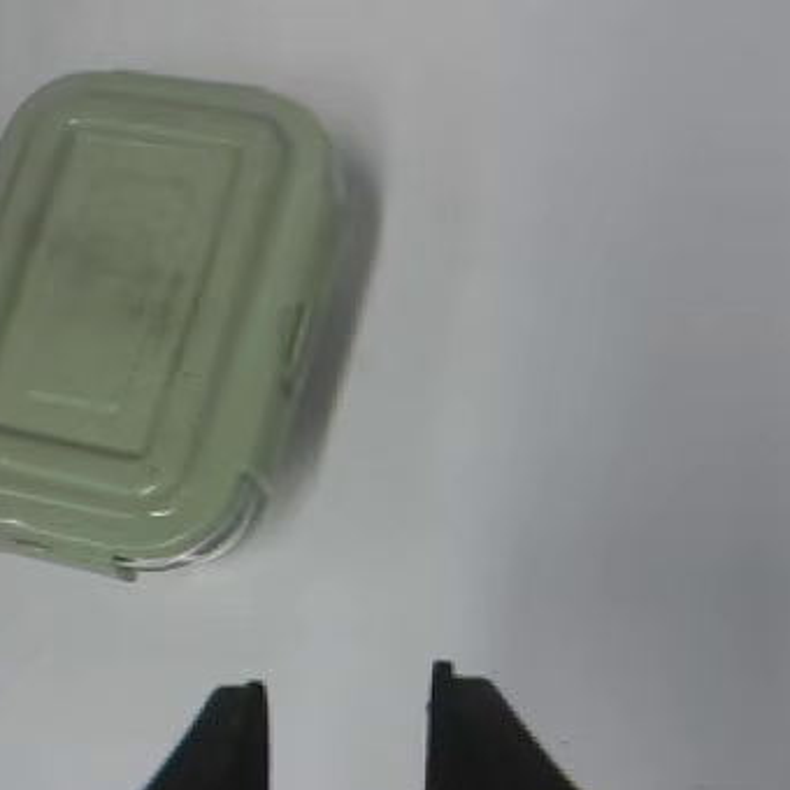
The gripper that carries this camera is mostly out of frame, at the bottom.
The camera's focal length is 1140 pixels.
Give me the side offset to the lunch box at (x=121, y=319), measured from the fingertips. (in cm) 5.7 cm to the left
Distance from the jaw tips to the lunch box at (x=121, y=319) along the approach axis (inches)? 8.1 in
